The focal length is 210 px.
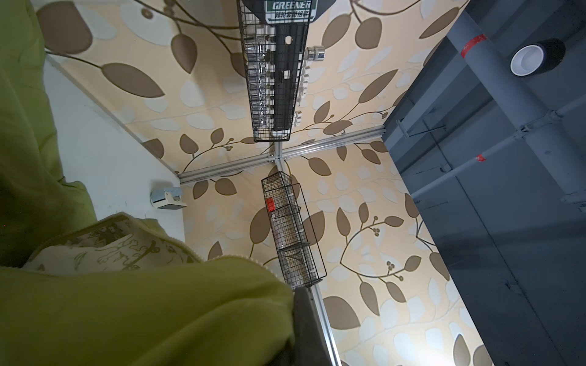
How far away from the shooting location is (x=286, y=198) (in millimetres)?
831

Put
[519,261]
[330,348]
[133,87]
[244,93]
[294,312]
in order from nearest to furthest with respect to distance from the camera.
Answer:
[294,312], [133,87], [244,93], [330,348], [519,261]

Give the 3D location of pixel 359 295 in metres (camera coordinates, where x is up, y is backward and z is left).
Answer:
(-0.383, -0.747, -0.243)

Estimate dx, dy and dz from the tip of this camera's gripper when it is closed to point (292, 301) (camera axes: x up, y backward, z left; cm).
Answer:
(0.4, 0.8, 0.0)

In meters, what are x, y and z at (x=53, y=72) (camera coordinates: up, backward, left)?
(0.180, -0.356, 0.418)

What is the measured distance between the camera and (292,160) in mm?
926

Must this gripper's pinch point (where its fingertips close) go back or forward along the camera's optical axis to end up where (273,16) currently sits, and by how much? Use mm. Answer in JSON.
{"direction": "forward", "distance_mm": 184}

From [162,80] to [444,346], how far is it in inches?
45.03

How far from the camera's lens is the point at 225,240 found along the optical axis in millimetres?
794

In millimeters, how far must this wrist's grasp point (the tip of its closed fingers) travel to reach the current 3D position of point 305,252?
680

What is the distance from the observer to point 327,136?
929mm

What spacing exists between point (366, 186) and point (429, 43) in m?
0.508

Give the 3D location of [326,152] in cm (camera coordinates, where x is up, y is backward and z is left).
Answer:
(13.4, -95.5, -15.5)

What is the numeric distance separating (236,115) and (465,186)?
3.214m

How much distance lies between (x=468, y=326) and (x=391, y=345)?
298mm

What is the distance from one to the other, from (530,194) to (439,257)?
7.469 feet

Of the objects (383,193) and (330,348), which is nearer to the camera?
(330,348)

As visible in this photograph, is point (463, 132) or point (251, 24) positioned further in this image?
point (463, 132)

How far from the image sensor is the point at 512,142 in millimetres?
1478

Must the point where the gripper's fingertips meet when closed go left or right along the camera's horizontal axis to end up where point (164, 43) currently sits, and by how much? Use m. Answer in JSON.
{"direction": "left", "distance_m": 0.259}

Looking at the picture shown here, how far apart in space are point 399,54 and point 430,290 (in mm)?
784

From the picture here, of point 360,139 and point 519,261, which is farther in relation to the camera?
point 519,261

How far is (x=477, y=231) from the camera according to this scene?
2665 mm

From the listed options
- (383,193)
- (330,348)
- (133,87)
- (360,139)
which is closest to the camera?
(133,87)

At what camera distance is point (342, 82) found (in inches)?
25.84

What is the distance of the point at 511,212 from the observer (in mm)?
2279

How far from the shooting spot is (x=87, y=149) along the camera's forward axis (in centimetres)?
39.0
